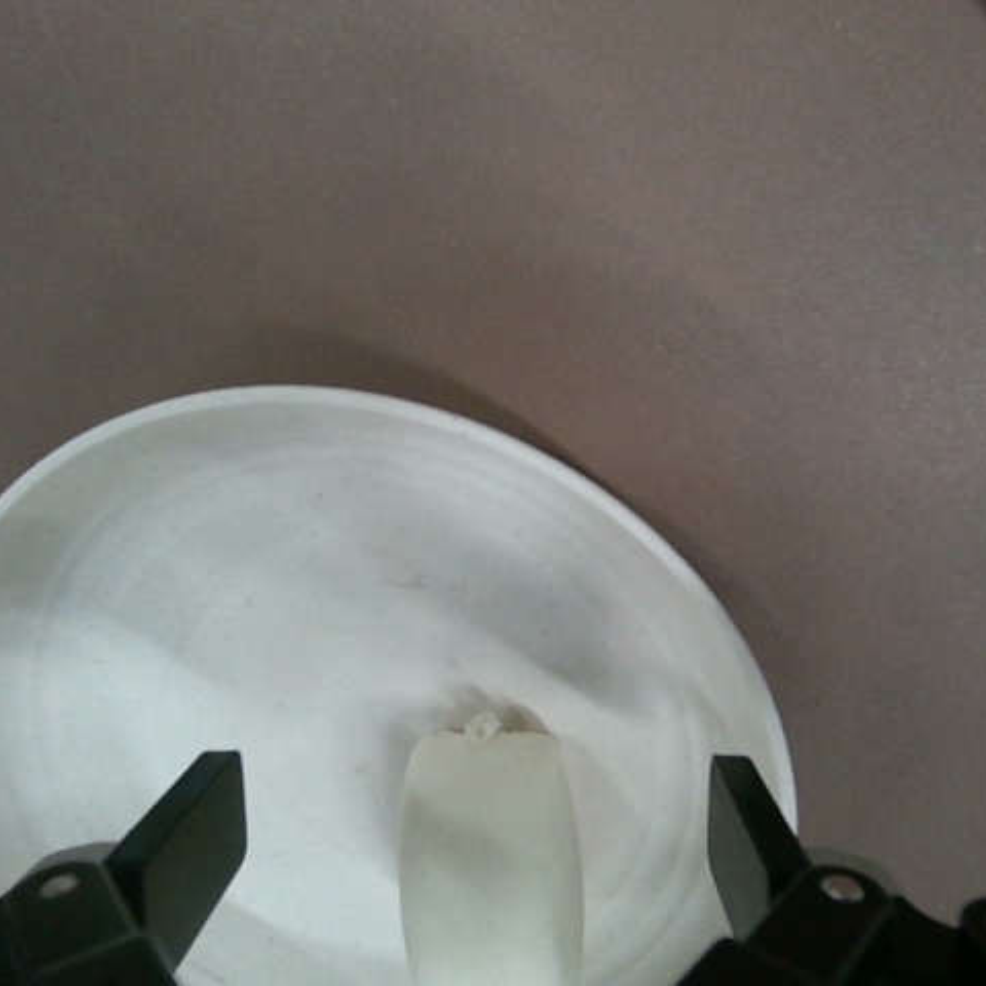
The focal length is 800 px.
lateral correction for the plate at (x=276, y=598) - left
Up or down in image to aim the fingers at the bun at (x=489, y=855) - down
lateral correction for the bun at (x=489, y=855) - right by 0.3 centimeters
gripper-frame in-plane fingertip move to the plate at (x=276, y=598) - left by 4.8 centimeters and up by 3.8 centimeters
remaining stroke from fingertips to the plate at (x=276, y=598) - 2.4 centimeters
